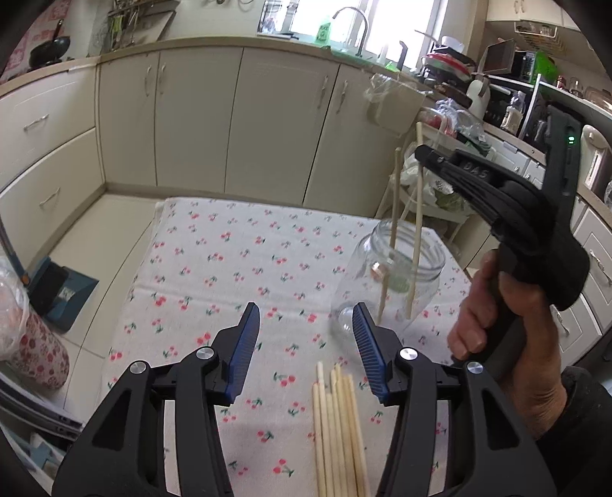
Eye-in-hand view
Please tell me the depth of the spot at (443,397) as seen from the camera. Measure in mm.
61 mm

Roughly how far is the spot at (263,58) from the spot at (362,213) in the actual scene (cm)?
83.4 cm

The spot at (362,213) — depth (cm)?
112.1 cm

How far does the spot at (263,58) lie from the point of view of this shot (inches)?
26.0 in

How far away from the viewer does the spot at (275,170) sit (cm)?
98.8 cm

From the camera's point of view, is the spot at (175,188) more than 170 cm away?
No

